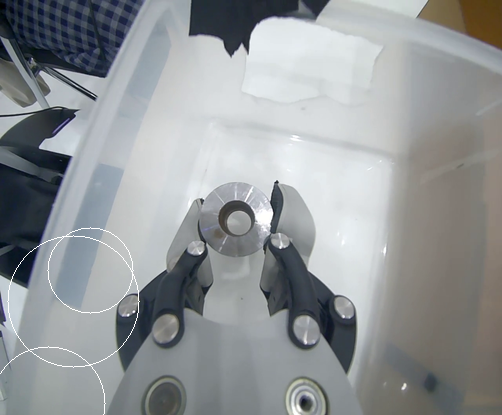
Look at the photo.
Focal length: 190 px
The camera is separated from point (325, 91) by 0.116m.
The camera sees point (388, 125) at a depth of 0.129m.
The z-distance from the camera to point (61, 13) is 0.272m.
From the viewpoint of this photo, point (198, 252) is 0.087m away.
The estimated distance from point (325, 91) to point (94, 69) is 0.448m.
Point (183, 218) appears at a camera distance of 0.161m.
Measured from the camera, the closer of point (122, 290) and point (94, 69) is point (122, 290).
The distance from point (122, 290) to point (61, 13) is 0.455m.
